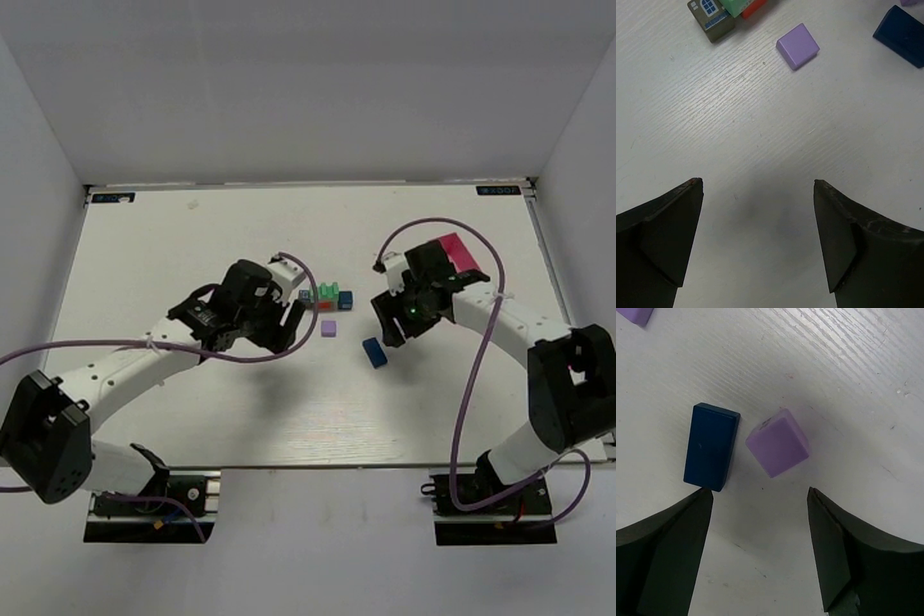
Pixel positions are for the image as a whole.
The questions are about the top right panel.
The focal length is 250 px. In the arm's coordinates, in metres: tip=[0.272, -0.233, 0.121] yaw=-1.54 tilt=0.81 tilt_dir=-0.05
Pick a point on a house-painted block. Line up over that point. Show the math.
House-painted block: pixel (711, 15)
Where the gripper would land: (753, 164)
Error right in the image ≈ -0.035 m
Error up in the image ≈ 0.132 m
Image right, in the arm's axes = (cos(yaw), sin(yaw)) = (cos(-1.54), sin(-1.54)) = (0.031, -1.000)
Image up, in the arm's axes = (-sin(yaw), cos(yaw)) = (1.000, 0.031)
Move = error right * image right + error up * image up = -0.035 * (0.031, -1.000) + 0.132 * (1.000, 0.031) = (0.131, 0.039) m
Target = tip + move = (0.272, -0.233) + (0.131, 0.039) = (0.403, -0.194) m
Length of the move = sqrt(0.131^2 + 0.039^2) = 0.137 m
Lined up already (within 0.02 m)? 0.137 >= 0.02, so no
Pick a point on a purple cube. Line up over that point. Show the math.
Purple cube: pixel (797, 45)
Where the gripper would land: (753, 164)
Error right in the image ≈ 0.043 m
Error up in the image ≈ 0.114 m
Image right, in the arm's axes = (cos(yaw), sin(yaw)) = (cos(-1.54), sin(-1.54)) = (0.031, -1.000)
Image up, in the arm's axes = (-sin(yaw), cos(yaw)) = (1.000, 0.031)
Move = error right * image right + error up * image up = 0.043 * (0.031, -1.000) + 0.114 * (1.000, 0.031) = (0.115, -0.039) m
Target = tip + move = (0.272, -0.233) + (0.115, -0.039) = (0.387, -0.272) m
Length of the move = sqrt(0.115^2 + (-0.039)^2) = 0.121 m
Lined up already (within 0.02 m)? 0.121 >= 0.02, so no
